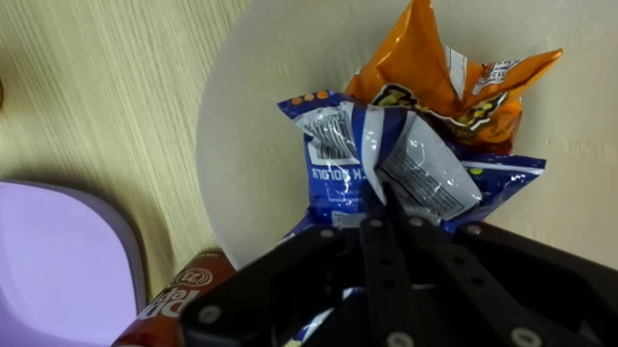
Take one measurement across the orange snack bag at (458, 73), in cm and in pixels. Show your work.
Real size ≈ 7.1 cm
Edge pixels: (384, 40), (521, 101)
Apparent size = √((521 − 384)² + (101 − 40)²) = 150 px
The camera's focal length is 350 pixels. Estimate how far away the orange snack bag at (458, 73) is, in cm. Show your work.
Distance = focal length × real size / apparent size = 350 × 7.1 / 150 = 16.6 cm
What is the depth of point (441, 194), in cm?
15.3
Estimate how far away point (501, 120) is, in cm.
16.4
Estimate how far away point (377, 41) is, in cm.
22.0
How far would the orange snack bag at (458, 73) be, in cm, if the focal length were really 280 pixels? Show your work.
Distance = focal length × real size / apparent size = 280 × 7.1 / 150 = 13.3 cm
